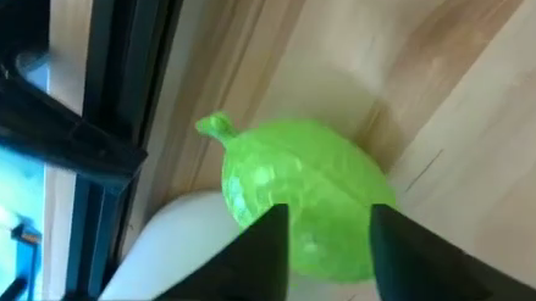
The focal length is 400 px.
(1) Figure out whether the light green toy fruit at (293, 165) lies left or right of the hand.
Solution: Left!
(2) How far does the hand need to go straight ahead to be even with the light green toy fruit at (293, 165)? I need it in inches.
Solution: Roughly 0.6 in.
